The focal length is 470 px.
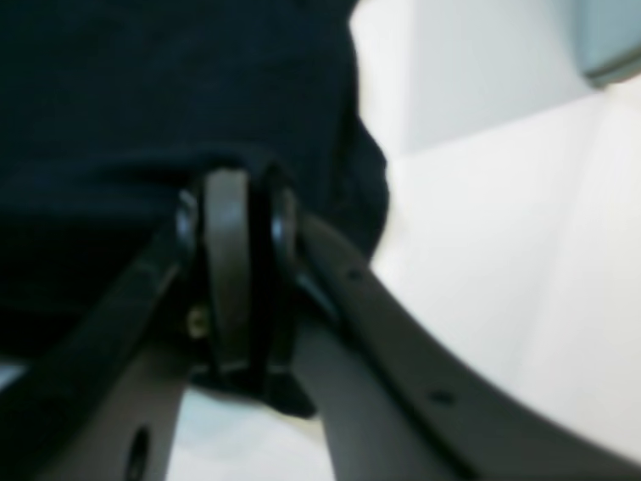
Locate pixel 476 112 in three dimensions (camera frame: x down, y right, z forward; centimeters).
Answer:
(-7.8, 9.3, 29.9)

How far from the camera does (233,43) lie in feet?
0.711

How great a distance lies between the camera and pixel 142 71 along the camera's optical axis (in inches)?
7.85

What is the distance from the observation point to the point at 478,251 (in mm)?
287

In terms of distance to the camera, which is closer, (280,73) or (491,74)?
(280,73)

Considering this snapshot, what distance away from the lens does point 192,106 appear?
8.00 inches

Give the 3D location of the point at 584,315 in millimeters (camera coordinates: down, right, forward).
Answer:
(46, 159, 311)

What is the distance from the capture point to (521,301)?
11.58 inches

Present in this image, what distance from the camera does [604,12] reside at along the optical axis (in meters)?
0.335

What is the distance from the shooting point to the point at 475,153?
0.966 ft

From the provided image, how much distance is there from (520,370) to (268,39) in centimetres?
23.0

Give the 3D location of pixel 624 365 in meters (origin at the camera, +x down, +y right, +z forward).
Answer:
(0.077, 0.185, 0.318)

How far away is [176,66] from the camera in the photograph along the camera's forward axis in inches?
8.09

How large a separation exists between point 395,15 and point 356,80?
0.078 meters

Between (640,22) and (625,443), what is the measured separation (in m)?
0.254

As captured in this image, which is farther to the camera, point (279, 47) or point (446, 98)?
point (446, 98)

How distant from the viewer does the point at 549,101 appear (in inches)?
12.70

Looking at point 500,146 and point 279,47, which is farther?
point 500,146

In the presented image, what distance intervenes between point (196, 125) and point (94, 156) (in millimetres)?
46

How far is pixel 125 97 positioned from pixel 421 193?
16.8 cm

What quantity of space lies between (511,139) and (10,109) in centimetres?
27.7
